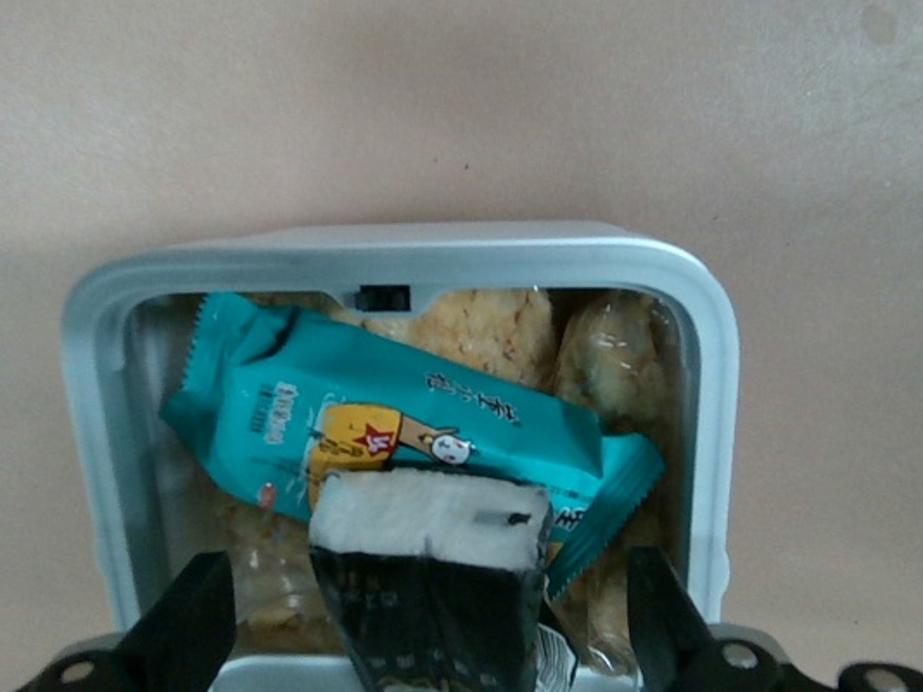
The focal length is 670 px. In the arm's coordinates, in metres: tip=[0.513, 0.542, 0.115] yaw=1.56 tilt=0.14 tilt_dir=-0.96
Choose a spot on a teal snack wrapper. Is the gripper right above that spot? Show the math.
Teal snack wrapper: at (292, 397)
Where the gripper would land: (432, 561)
Offset right in the picture ≈ -0.031 m
Offset up in the picture ≈ 0.043 m
Picture right, in the arm's axes = (cos(yaw), sin(yaw)) = (cos(1.56), sin(1.56)) = (0.011, 1.000)
Picture up, in the arm's axes = (-sin(yaw), cos(yaw)) = (-1.000, 0.011)
Move = offset right · picture right + offset up · picture up = -0.031 · (0.011, 1.000) + 0.043 · (-1.000, 0.011) = (-0.043, -0.031) m
New position = tip + move = (0.513, 0.542) + (-0.043, -0.031) = (0.470, 0.511) m
Length of the move = √((-0.043)² + (-0.031)²) = 0.053 m
Lined up (within 0.02 m)? 0.053 ≥ 0.02, so no
